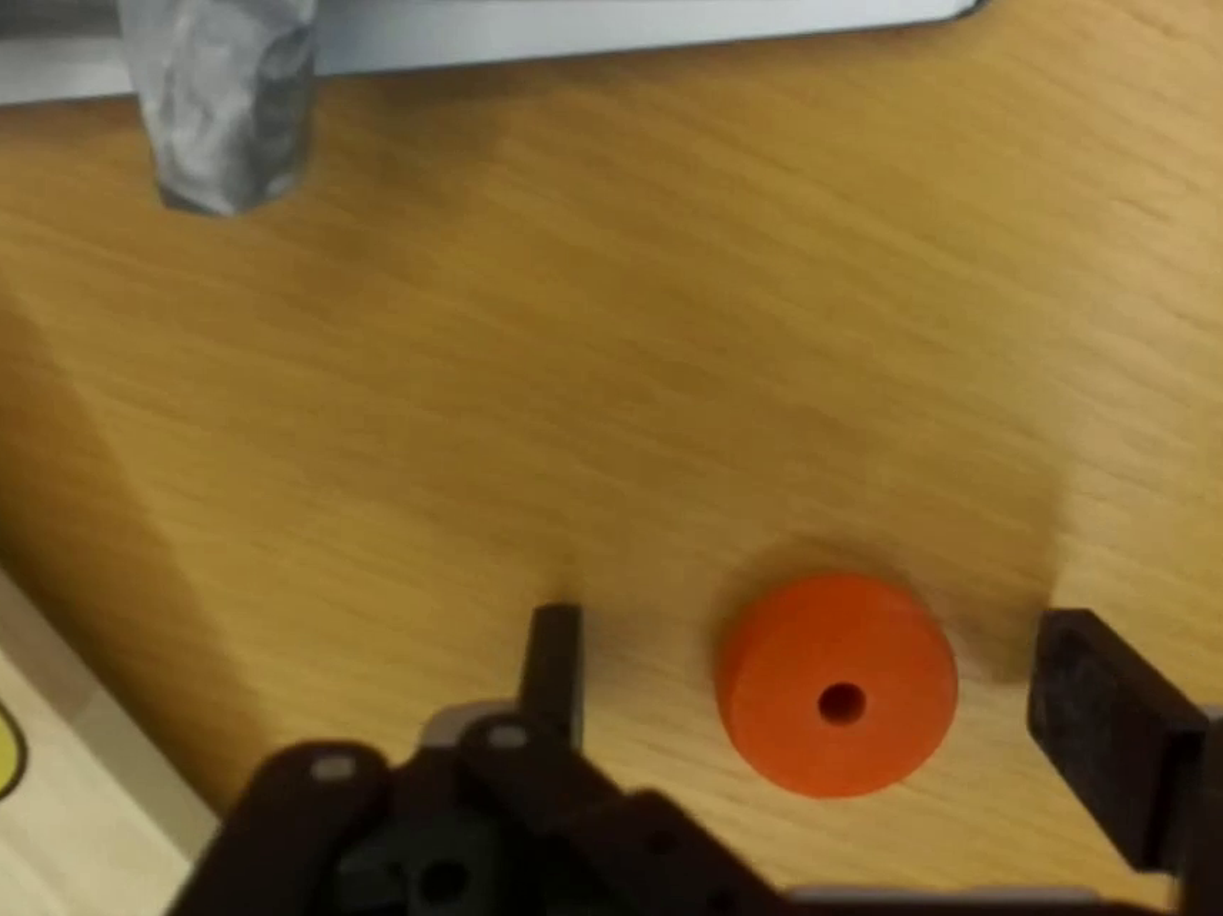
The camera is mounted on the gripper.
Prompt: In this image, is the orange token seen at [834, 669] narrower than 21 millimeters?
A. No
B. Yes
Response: A.

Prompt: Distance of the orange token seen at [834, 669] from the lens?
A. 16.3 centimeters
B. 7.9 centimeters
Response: A.

